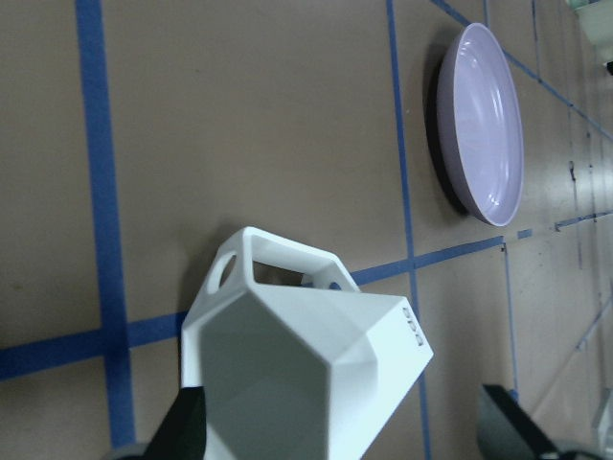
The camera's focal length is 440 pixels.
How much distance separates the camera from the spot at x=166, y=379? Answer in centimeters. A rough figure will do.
18
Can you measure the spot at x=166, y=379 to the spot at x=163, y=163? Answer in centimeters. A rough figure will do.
9
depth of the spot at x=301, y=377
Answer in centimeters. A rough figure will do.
15
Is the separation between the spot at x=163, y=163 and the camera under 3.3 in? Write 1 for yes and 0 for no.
0
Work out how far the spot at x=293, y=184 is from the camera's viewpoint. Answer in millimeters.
249
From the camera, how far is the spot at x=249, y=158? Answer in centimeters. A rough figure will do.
22
